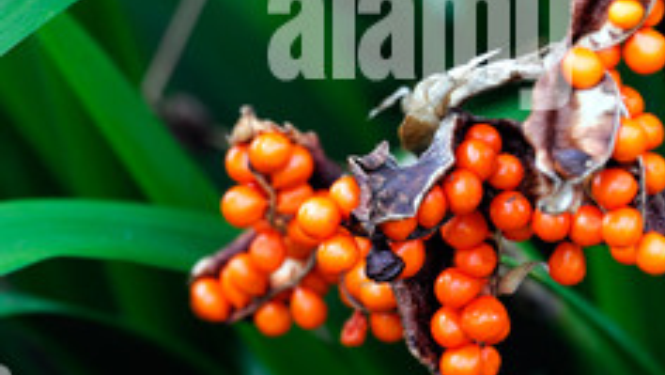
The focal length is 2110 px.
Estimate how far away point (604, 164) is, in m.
0.33
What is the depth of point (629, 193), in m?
0.33
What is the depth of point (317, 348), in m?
0.44
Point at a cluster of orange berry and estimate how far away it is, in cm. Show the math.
Location: (449, 210)
Edges: (201, 317), (657, 119)
Apparent size = sqrt((657 - 201)^2 + (317 - 119)^2) = 497 px
True size ≈ 7.9 cm
Distance from the camera = focal length * true size / apparent size = 2110 * 7.9 / 497 = 33.5 cm
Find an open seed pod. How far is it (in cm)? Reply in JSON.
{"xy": [491, 173], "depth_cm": 33.1}
